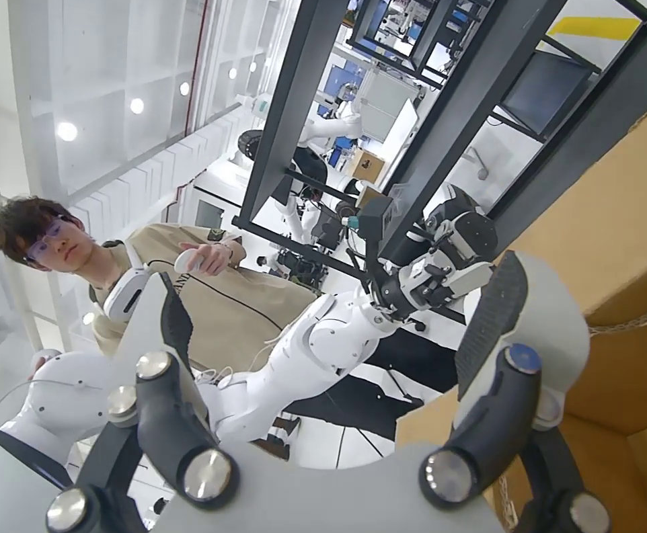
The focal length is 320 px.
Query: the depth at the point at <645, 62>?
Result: about 59.0 cm
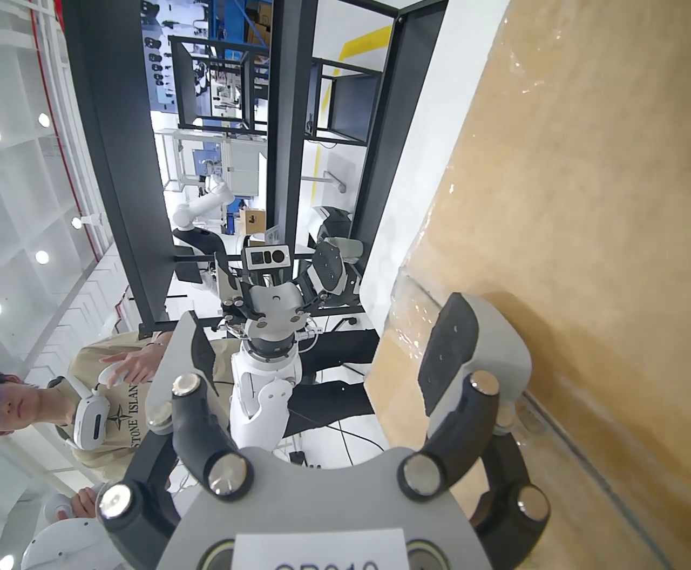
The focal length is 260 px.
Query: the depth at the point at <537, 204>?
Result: about 8.0 cm
